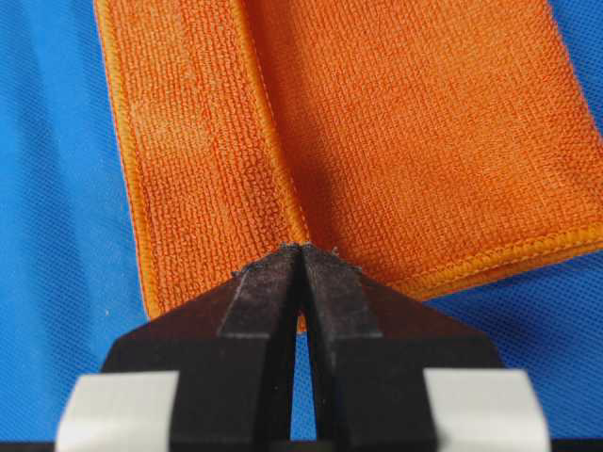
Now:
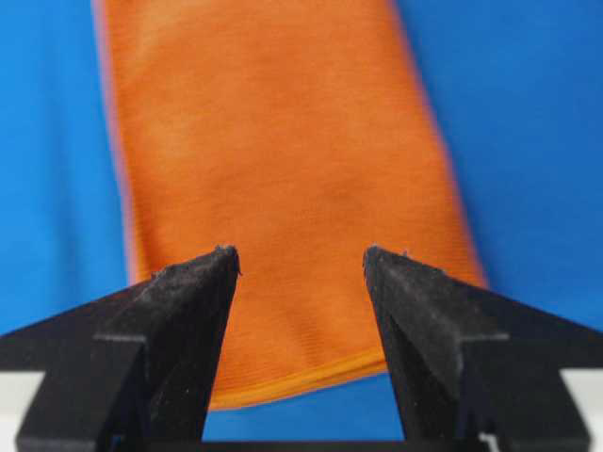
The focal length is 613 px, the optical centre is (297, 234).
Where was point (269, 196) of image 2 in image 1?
[303, 56]
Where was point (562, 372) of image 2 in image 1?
on the gripper
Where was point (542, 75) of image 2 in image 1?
out of view
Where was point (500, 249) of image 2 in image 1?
out of view
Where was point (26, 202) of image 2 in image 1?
out of view
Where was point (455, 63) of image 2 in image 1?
out of view
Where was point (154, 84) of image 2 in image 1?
out of view
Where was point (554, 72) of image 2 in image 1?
out of view
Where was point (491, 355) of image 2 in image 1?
on the gripper
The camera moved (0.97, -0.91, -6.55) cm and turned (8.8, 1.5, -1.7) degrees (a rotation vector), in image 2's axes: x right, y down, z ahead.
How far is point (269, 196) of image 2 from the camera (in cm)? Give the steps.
Same point in image 1: (303, 56)
Lens distortion: small
Without the rotation = (303, 56) rotated by (-8.8, -1.5, 1.7) degrees = (291, 154)
Parallax in y = 154 - 196 = -42 px
Pixels from centre = 154 - 234 = -80 px
Depth = (focal length × move down - pixels from centre × move ahead) / parallax = (613 × (-0.91) - (-80) × (-6.55)) / (-42) = (-557.83 - 524) / (-42) = -1081.83 / (-42) = 25.8 cm
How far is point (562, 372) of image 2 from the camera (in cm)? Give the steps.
Same point in image 1: it moves with the camera, so can't triangulate
Depth by eye ≈ 7.9 cm
